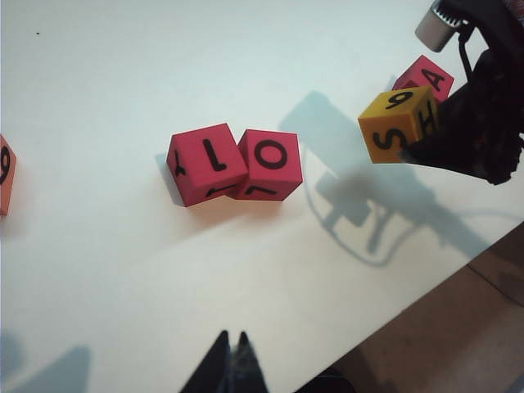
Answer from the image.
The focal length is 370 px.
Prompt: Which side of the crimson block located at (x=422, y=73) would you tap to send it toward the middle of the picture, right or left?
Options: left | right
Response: right

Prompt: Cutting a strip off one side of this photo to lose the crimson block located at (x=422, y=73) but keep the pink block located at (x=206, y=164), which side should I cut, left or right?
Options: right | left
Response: right

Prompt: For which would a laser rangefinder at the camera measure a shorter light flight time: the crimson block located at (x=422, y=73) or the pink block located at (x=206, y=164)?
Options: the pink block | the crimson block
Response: the pink block

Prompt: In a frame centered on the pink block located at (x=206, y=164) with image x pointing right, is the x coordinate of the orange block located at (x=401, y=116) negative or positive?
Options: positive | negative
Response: positive

